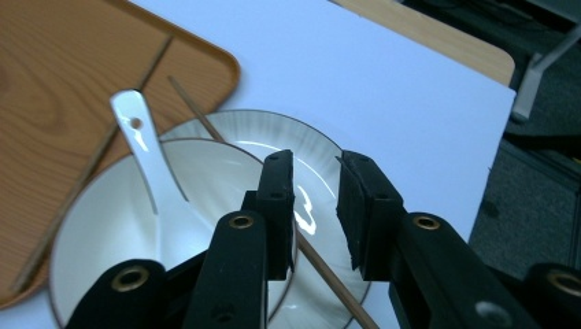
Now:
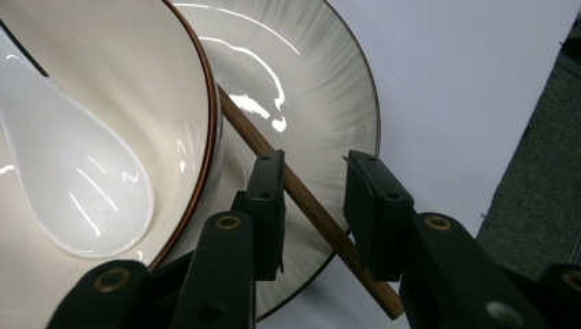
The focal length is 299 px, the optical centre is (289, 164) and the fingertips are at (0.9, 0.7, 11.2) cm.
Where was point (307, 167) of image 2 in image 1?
[330, 255]
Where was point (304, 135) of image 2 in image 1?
[327, 232]
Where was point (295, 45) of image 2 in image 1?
[318, 172]
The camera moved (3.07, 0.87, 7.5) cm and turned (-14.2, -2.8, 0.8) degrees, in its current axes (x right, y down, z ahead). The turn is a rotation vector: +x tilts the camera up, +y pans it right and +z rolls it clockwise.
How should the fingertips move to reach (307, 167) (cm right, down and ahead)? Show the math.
In image 1: (330, 255)
Lens distortion: small
Corrected for the turn = (330, 255) rotated by (14.2, 2.8, -0.8) degrees = (344, 178)
Parallax in x = 344 - 307 = 37 px
Pixels from centre = 344 - 289 = 55 px
Depth = (focal length × move right - pixels from centre × move ahead) / parallax = (299 × 3.07 - 55 × 7.5) / 37 = (917.93 - 412.5) / 37 = 505.43 / 37 = 13.7 cm
Right of the camera = (x - centre x) × depth / focal length = (307 - 289) × 13.7 / 299 = 0.8 cm
Down from the camera = (y - centre y) × depth / focal length = (167 - 164) × 13.7 / 299 = 0.1 cm
Offset = (right, down, depth) - fingertips = (0.8, 0.1, 13.7) - (0.9, 0.7, 11.2) = (-0.1, -0.6, 2.5) cm
Would the fingertips close on that exact spot? no
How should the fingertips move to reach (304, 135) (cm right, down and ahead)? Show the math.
In image 1: (327, 232)
Lens distortion: small
Corrected for the turn = (327, 232) rotated by (14.2, 2.8, -0.8) degrees = (341, 156)
Parallax in x = 341 - 304 = 37 px
Pixels from centre = 341 - 289 = 52 px
Depth = (focal length × move right - pixels from centre × move ahead) / parallax = (299 × 3.07 - 52 × 7.5) / 37 = (917.93 - 390) / 37 = 527.93 / 37 = 14.3 cm
Right of the camera = (x - centre x) × depth / focal length = (304 - 289) × 14.3 / 299 = 0.7 cm
Down from the camera = (y - centre y) × depth / focal length = (135 - 164) × 14.3 / 299 = -1.4 cm
Offset = (right, down, depth) - fingertips = (0.7, -1.4, 14.3) - (0.9, 0.7, 11.2) = (-0.2, -2.1, 3.1) cm
Would the fingertips close on that exact spot? no
